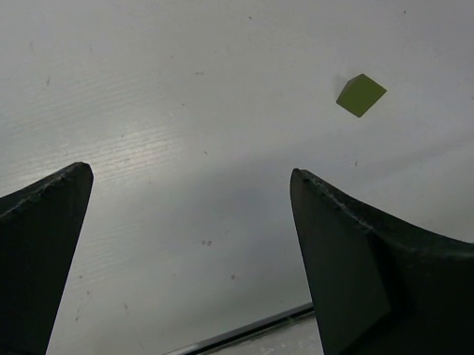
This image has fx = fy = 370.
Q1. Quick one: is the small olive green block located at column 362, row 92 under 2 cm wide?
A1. No.

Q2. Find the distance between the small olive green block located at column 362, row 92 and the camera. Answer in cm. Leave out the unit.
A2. 35.1

